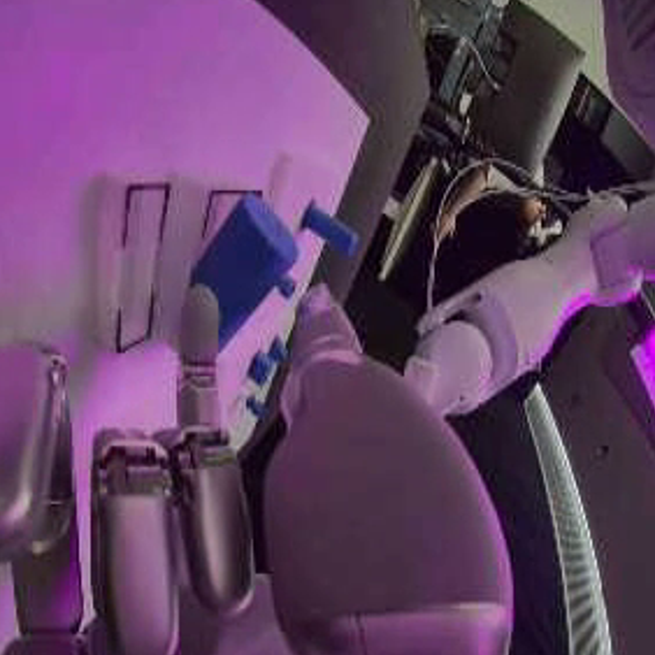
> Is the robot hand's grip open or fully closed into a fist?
The hand is not in a closed fist; its fingers are extended.
> The surface at x=101, y=300 and the surface at x=321, y=173: which is further from the camera?
The surface at x=321, y=173 is the more distant one.
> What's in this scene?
A robot hand with rounded metallic and grey fingers reaches over a pale surface lit in purple. A large blue object and several small blue pieces are near the fingertips, and thin black outlines are marked on the surface. Behind are another pale robotic arm, cables and dark equipment.
> Along the viewing direction, how far away is the blue block at pixel x=249, y=263 in metres?
Roughly 0.122 m from the viewpoint.
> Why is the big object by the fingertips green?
It's blue, not green.
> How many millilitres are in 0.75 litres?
750 millilitres
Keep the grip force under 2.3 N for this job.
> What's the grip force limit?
The grip force must stay under 2.3 N.
> What's the as-the-crow-flies distance from the surface at x=321, y=173 to the blue block at pixel x=249, y=263 in metres?
I get 0.152 m.
